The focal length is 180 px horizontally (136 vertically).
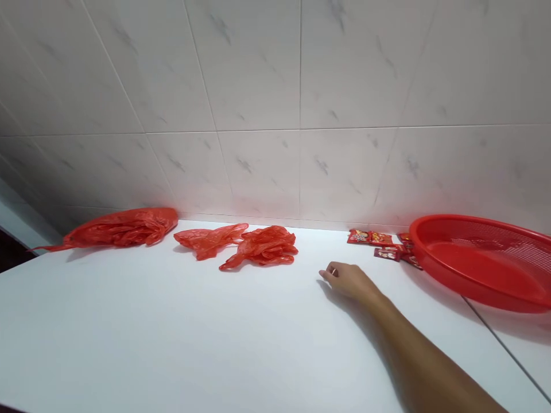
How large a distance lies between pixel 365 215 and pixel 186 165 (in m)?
0.679

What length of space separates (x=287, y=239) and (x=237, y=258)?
0.177 m

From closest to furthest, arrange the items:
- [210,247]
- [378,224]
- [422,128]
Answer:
[422,128] → [210,247] → [378,224]

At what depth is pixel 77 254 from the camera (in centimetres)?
64.4

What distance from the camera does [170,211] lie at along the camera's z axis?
0.789m

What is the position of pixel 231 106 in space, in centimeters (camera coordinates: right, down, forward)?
(-12.1, -36.4, 50.6)

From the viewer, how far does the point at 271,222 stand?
73.3 centimetres

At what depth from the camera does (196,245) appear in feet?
1.923

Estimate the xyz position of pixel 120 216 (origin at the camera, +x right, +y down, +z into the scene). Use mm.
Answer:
(-586, 50, 731)

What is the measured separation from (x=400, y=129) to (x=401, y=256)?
0.472m

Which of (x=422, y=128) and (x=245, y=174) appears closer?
(x=422, y=128)

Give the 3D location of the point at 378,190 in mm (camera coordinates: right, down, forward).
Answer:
(328, -65, 552)

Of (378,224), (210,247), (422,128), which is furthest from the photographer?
(378,224)

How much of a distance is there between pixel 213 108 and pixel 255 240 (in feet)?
1.689

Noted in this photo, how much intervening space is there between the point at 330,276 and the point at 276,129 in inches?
20.82

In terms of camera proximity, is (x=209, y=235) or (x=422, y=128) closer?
(x=422, y=128)

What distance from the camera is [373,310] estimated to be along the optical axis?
0.313 meters

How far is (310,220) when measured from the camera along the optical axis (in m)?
0.684

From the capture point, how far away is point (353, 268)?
406mm

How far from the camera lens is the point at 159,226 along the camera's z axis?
2.279ft

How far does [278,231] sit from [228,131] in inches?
16.84

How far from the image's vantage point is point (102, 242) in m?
0.689

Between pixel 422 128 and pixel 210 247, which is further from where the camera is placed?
pixel 210 247
